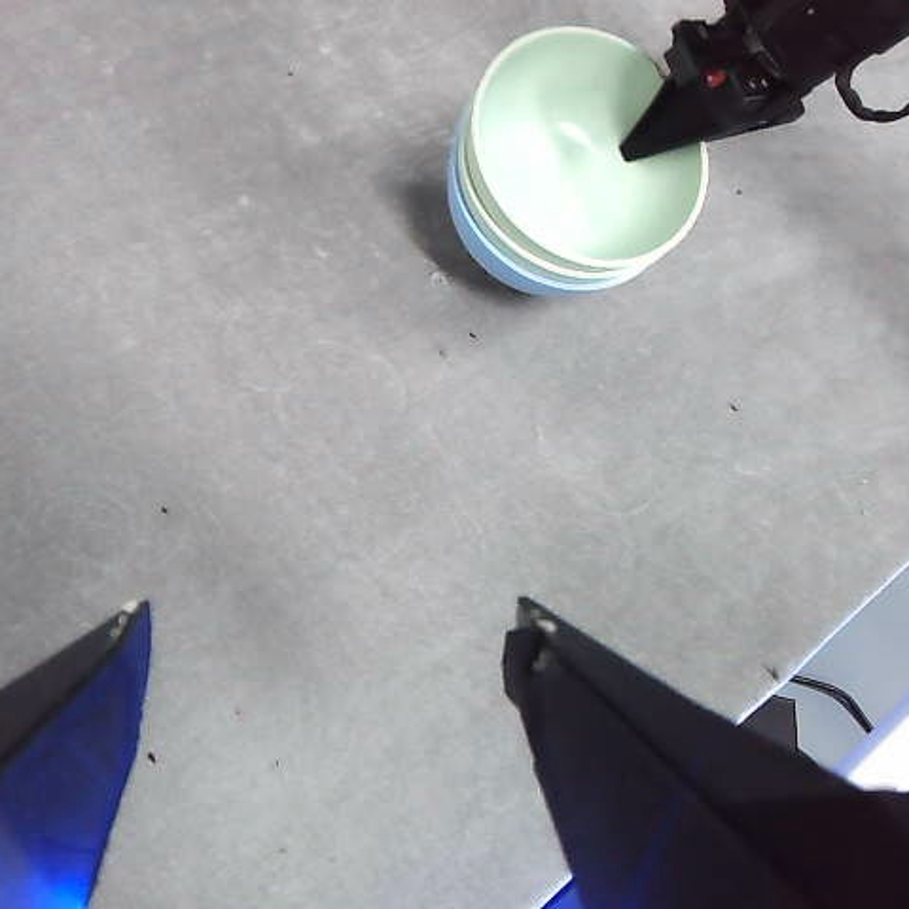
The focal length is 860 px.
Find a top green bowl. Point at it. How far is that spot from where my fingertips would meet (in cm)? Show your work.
Where the fingertips would meet: pixel (332, 629), depth ≈ 13.3 cm
Top green bowl: pixel (559, 99), depth ≈ 50.3 cm
Forward = object depth - fingertip depth = 50.3 - 13.3 = 37.0 cm
Right of the fingertips ≈ 13.2 cm
Down from the fingertips ≈ -23.5 cm
Total distance = sqrt(forward^2 + right^2 + down^2) = sqrt(37.0^2 + 13.2^2 + (-23.5)^2) = 45.8 cm
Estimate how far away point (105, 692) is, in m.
0.11
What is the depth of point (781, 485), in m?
0.51
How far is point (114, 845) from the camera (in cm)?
37.5
